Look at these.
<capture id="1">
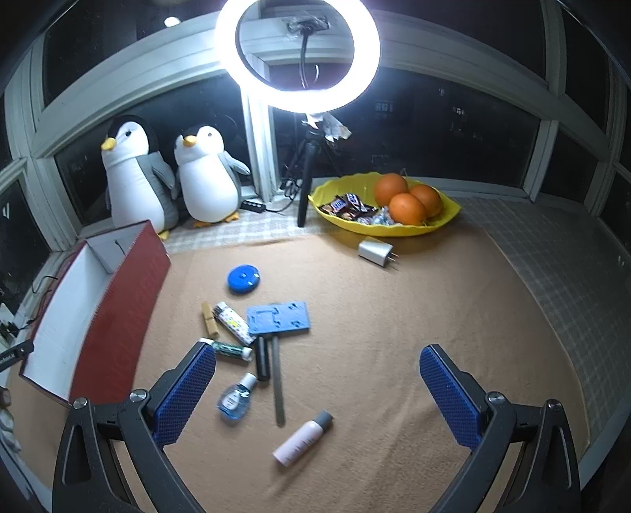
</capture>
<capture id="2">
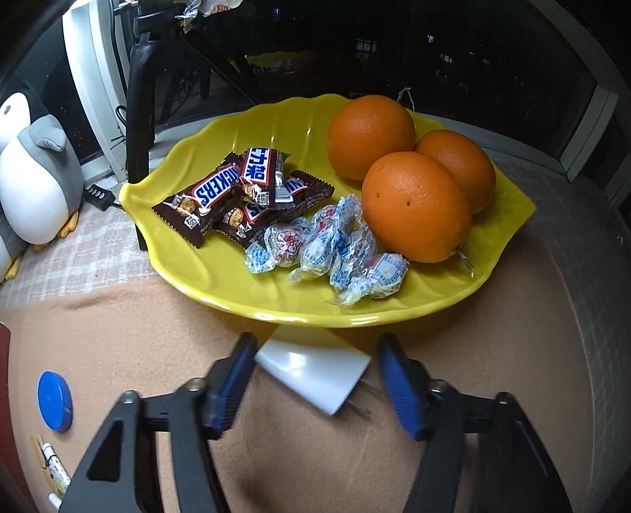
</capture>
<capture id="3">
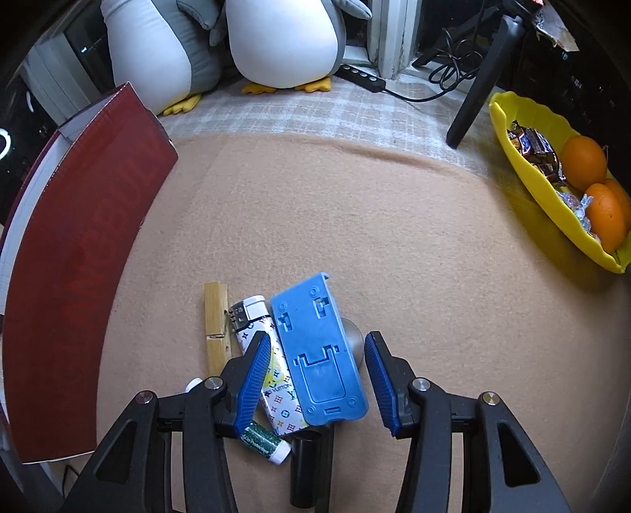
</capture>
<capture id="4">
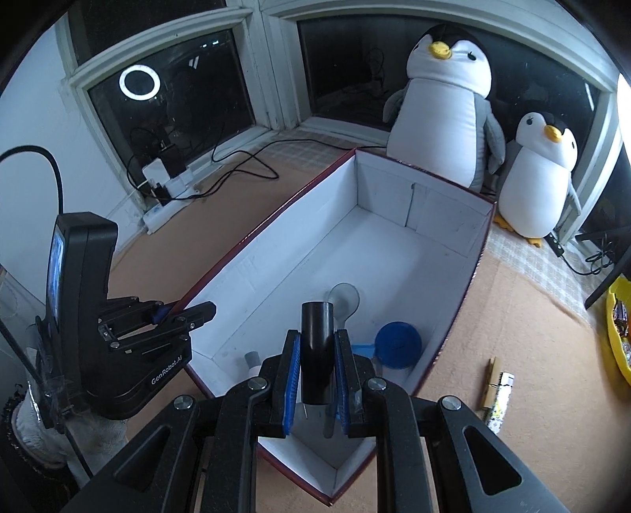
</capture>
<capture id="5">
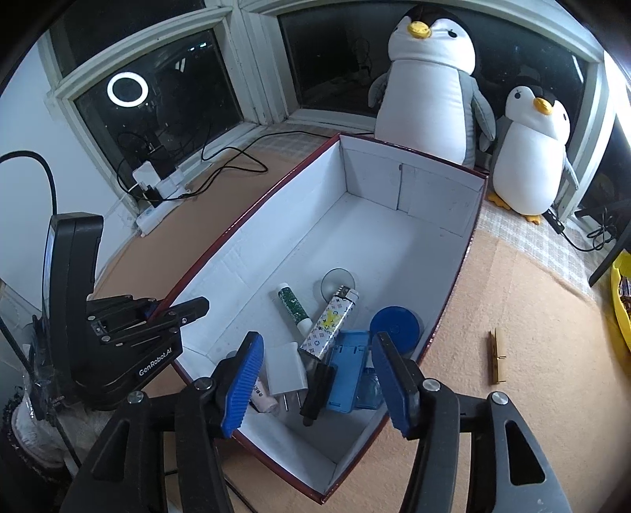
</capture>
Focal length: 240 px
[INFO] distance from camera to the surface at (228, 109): 50.5 cm
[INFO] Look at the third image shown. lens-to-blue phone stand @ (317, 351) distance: 11.1 cm
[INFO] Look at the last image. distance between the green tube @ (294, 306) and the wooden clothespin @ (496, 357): 22.2 cm
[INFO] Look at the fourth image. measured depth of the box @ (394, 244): 31.5 cm
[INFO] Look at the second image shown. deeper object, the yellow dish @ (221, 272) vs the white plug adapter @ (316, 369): the yellow dish
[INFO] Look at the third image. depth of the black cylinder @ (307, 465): 9.6 cm
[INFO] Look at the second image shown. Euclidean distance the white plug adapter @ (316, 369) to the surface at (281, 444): 5.2 cm
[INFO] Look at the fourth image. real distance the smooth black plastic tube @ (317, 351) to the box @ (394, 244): 24.3 cm
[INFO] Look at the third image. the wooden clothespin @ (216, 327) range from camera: 13.1 cm
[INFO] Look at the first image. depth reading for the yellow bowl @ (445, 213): 44.1 cm
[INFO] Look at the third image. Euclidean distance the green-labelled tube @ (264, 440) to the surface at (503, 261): 19.9 cm
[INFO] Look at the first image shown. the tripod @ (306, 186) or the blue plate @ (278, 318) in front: the blue plate
